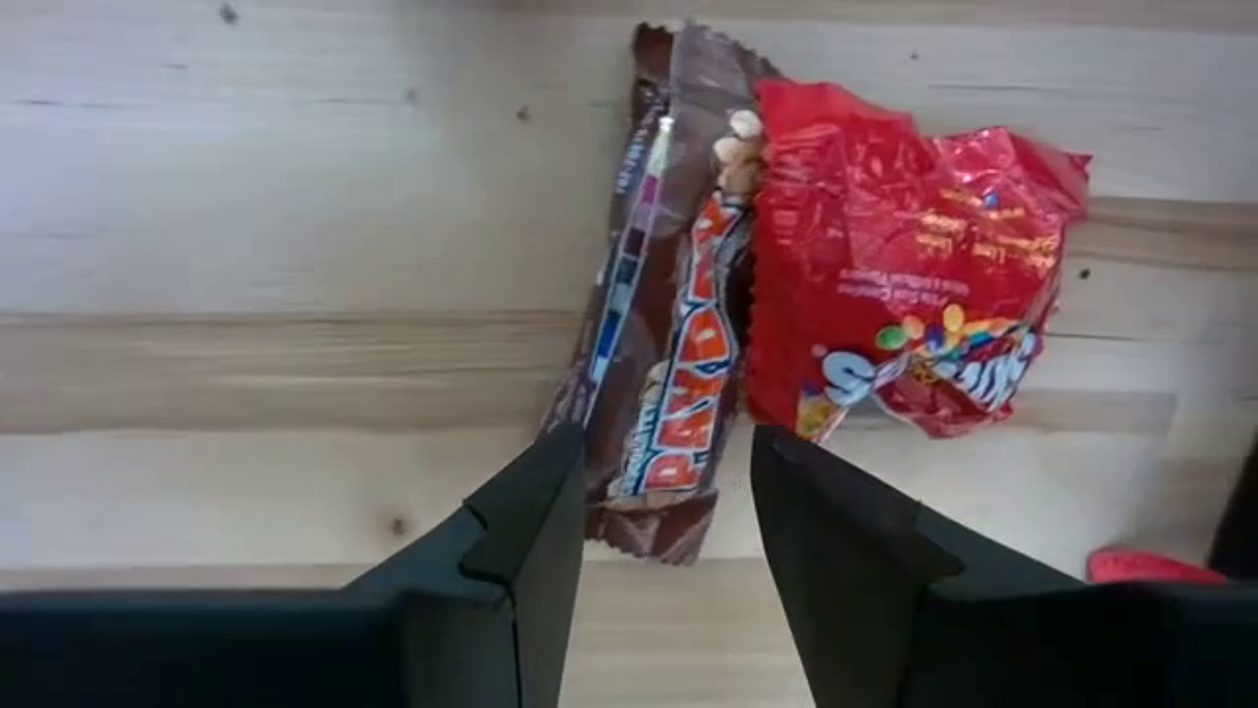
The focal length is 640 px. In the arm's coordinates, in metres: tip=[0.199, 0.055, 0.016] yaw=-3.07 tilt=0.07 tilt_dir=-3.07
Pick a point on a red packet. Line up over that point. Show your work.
Red packet: at (905, 256)
Going straight down, the gripper lands at: (681, 439)
Offset right in the image: about 0.035 m
Offset up in the image: about 0.033 m
Image right, in the arm's axes = (cos(yaw), sin(yaw)) = (cos(-3.07), sin(-3.07)) = (-0.997, -0.072)
Image up, in the arm's axes = (-sin(yaw), cos(yaw)) = (0.072, -0.997)
Move = offset right * image right + offset up * image up = 0.035 * (-0.997, -0.072) + 0.033 * (0.072, -0.997) = (-0.033, -0.035) m
Target = tip + move = (0.199, 0.055) + (-0.033, -0.035) = (0.166, 0.020) m
Distance to move = sqrt((-0.033)^2 + (-0.035)^2) = 0.048 m
Lined up to begin with (within 0.02 m)? 0.048 >= 0.02, so no
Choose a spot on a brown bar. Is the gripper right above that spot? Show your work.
Brown bar: at (669, 337)
Going straight down, the gripper lands at: (681, 439)
Offset right in the image: about -0.003 m
Offset up in the image: about 0.019 m
Image right, in the arm's axes = (cos(yaw), sin(yaw)) = (cos(-3.07), sin(-3.07)) = (-0.997, -0.072)
Image up, in the arm's axes = (-sin(yaw), cos(yaw)) = (0.072, -0.997)
Move = offset right * image right + offset up * image up = -0.003 * (-0.997, -0.072) + 0.019 * (0.072, -0.997) = (0.004, -0.019) m
Target = tip + move = (0.199, 0.055) + (0.004, -0.019) = (0.203, 0.036) m
Distance to move = sqrt(0.004^2 + (-0.019)^2) = 0.019 m
Lined up (within 0.02 m)? 0.019 < 0.02, so yes
